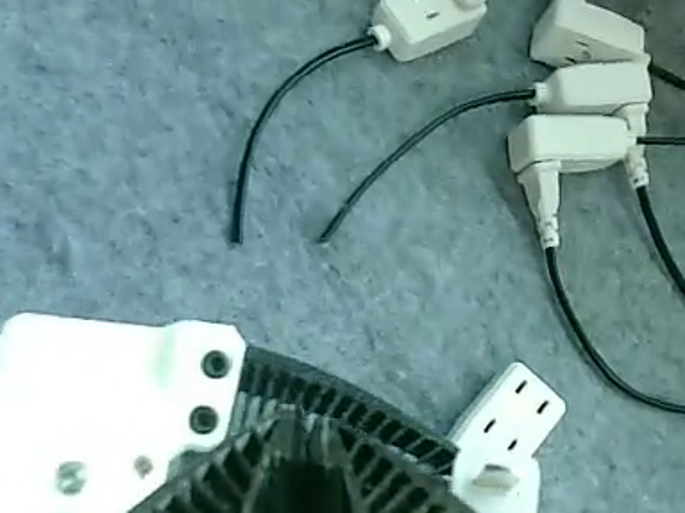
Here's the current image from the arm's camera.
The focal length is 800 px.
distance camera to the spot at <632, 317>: 37.0 cm
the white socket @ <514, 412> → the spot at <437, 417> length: 3.2 cm
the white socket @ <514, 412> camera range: 31.7 cm
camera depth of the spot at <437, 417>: 33.0 cm
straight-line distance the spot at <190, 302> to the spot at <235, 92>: 9.9 cm
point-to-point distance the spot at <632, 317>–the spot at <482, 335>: 7.7 cm
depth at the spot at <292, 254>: 34.0 cm
